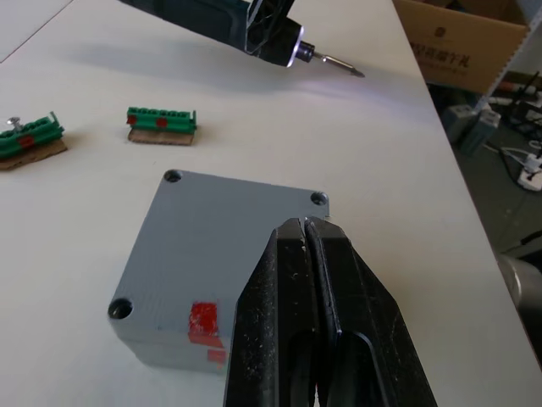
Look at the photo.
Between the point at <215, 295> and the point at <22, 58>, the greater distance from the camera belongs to the point at <22, 58>.
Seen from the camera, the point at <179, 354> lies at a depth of 12.9 cm.
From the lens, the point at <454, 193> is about 24.2 cm away.
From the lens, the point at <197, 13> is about 25.3 cm away.
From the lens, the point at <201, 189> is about 14.9 cm away.
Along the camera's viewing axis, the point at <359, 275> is 6.7 cm out.
